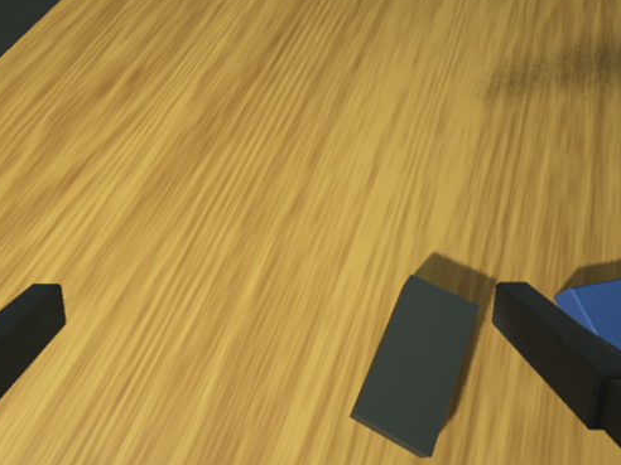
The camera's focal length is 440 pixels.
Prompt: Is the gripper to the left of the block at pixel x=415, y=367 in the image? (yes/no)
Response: yes

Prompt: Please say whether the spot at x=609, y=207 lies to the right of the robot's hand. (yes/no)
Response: yes

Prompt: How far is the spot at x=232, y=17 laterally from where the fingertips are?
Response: left: 4.5 cm

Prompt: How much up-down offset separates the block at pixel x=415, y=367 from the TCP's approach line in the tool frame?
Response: down: 11.2 cm

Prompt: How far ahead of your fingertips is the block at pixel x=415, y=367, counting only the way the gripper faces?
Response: 13.7 cm

